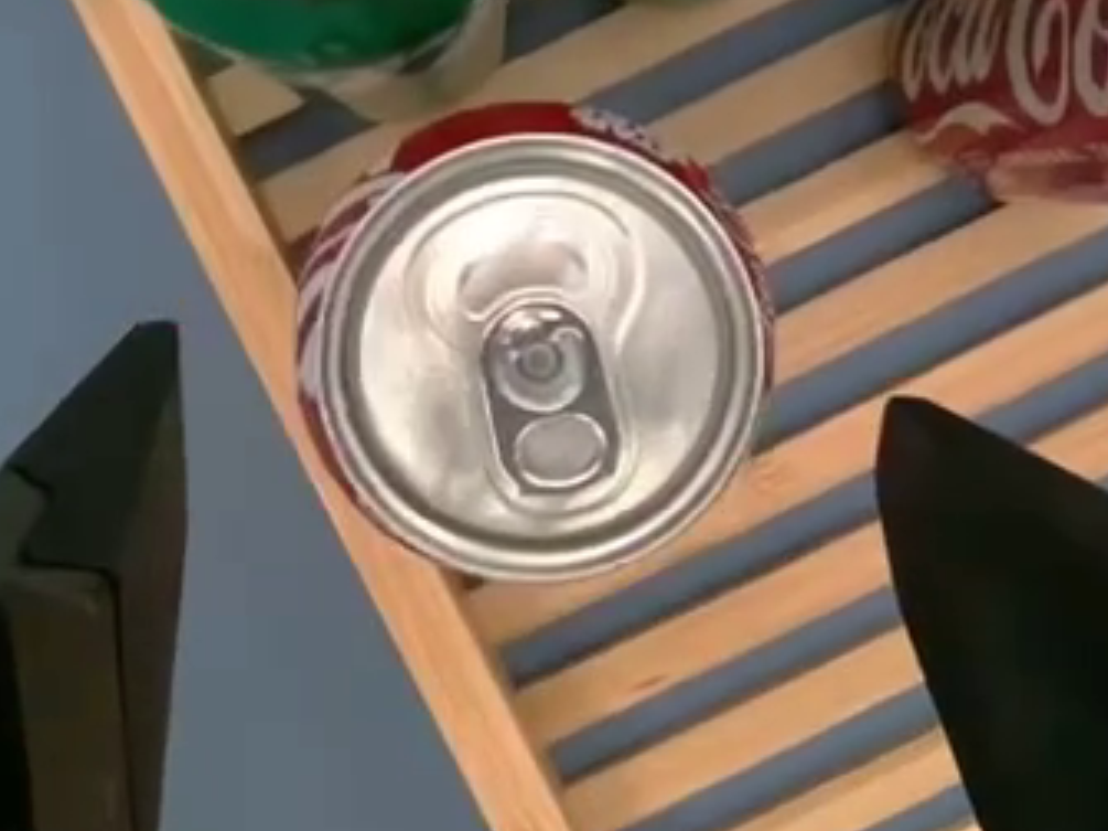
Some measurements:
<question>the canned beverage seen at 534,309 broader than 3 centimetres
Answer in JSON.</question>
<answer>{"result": true}</answer>
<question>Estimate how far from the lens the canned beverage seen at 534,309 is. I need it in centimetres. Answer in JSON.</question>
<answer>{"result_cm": 12.1}</answer>
